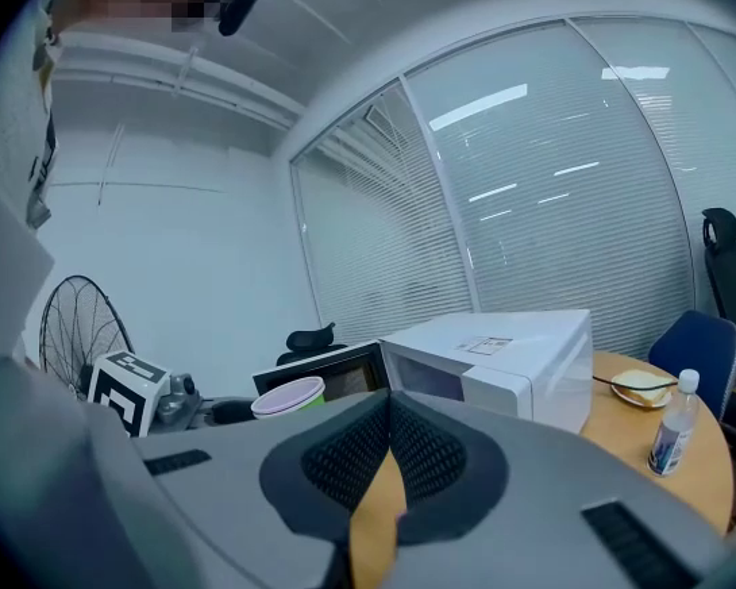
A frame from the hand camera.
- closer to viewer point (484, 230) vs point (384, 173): point (484, 230)
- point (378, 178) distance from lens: 112.2 cm
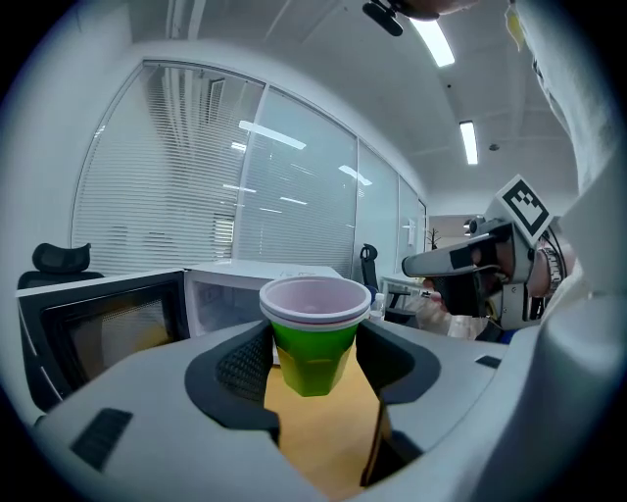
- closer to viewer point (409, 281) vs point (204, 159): point (204, 159)
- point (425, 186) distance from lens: 343.0 cm
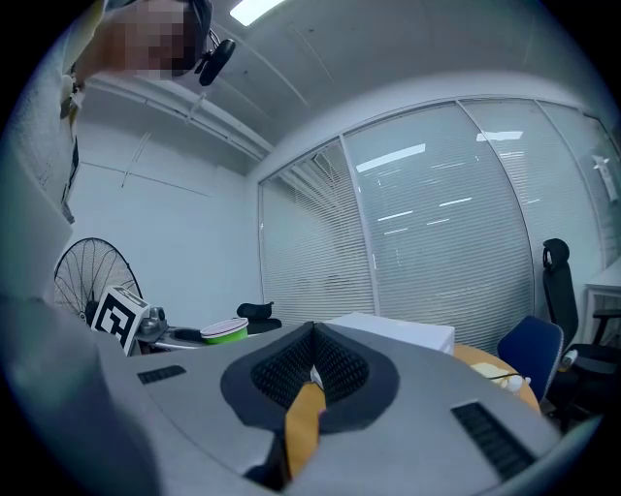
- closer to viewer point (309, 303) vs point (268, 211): point (309, 303)
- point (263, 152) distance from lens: 172.1 cm
